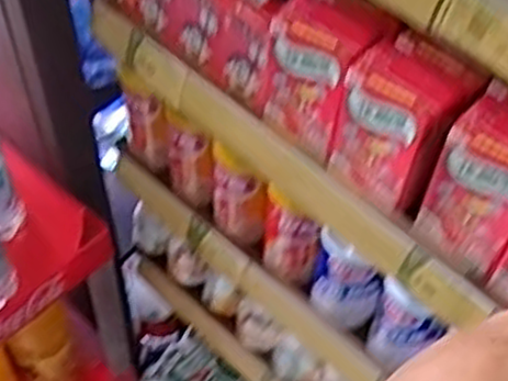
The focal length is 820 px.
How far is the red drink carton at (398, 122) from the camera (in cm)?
56.1
